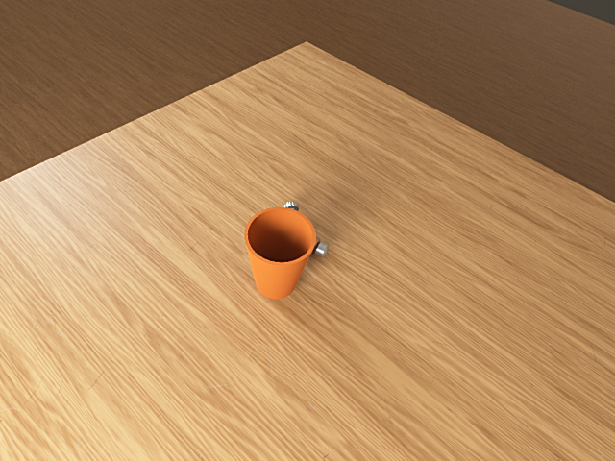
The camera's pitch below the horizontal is 53 degrees.
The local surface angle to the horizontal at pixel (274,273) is 84 degrees.
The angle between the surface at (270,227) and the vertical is 7 degrees.
